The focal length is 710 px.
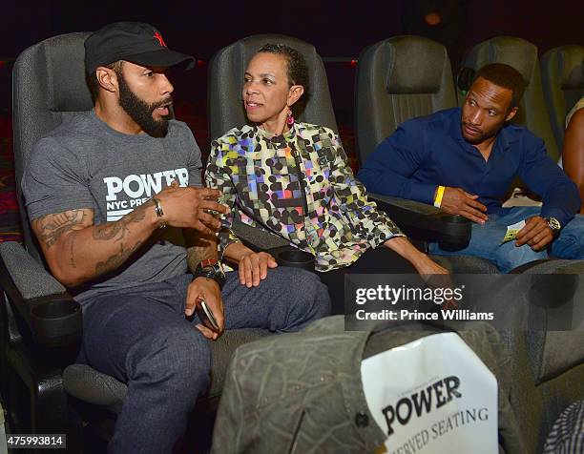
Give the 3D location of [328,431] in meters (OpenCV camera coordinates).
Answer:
(0.04, 0.24, 0.82)

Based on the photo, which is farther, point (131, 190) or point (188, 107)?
point (188, 107)

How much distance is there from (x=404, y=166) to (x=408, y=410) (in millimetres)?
1762

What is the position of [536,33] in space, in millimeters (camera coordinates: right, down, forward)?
(2592, -2046, 7504)

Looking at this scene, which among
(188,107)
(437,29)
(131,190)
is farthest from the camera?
(188,107)

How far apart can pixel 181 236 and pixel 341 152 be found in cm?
65

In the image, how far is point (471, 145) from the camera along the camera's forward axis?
2.54 meters

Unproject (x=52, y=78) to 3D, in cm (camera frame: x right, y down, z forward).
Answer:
(-64, -40, 190)

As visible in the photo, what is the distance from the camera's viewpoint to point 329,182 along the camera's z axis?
2252 millimetres

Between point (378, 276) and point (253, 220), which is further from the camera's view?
point (253, 220)

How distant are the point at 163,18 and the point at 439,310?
306 inches

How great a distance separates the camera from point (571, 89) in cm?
364

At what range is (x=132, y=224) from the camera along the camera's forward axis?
64.4 inches

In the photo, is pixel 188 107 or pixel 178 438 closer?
pixel 178 438

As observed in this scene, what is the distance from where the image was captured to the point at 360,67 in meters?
2.74

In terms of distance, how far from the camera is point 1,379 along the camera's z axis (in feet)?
6.54

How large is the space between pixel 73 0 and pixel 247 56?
20.1ft

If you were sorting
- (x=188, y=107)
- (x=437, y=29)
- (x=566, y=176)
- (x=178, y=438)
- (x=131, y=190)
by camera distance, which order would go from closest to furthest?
(x=178, y=438) < (x=131, y=190) < (x=566, y=176) < (x=437, y=29) < (x=188, y=107)

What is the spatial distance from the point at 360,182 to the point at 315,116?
0.96 feet

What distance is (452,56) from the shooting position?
5273 mm

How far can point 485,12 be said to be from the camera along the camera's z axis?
7.48m

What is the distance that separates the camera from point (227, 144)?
2.13 meters

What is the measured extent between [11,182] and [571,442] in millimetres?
3807
